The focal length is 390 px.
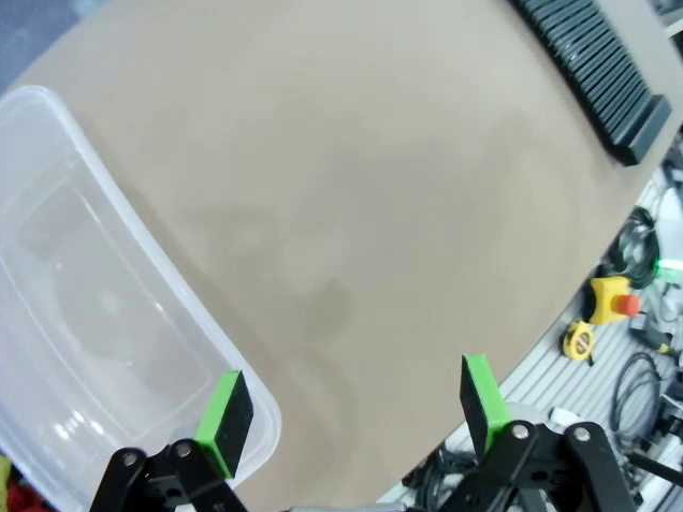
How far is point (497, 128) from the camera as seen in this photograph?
1.287 feet

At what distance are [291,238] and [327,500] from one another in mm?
274

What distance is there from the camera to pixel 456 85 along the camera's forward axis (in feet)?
1.246

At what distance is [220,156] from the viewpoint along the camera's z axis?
32.8cm

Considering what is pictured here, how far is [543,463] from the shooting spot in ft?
0.288

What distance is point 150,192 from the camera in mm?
314

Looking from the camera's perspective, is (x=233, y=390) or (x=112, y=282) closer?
(x=233, y=390)

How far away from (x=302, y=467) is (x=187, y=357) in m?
0.157

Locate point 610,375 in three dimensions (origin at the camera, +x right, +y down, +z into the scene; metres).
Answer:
(0.547, 0.240, 0.633)

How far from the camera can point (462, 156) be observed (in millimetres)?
382

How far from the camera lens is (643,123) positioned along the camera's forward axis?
40.9 centimetres

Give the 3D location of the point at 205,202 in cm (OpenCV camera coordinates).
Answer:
(-11.9, -4.7, 32.6)

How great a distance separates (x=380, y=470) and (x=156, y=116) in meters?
0.415

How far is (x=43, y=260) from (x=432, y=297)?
0.381m

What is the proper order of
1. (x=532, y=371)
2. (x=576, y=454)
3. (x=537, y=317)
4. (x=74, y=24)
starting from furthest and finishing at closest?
(x=532, y=371), (x=537, y=317), (x=74, y=24), (x=576, y=454)

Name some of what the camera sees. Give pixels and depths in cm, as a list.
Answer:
- rack (599, 63): 41.1 cm
- tub (160, 267): 31.0 cm

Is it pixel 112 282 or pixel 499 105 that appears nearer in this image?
pixel 112 282

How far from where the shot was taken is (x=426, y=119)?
0.372 meters
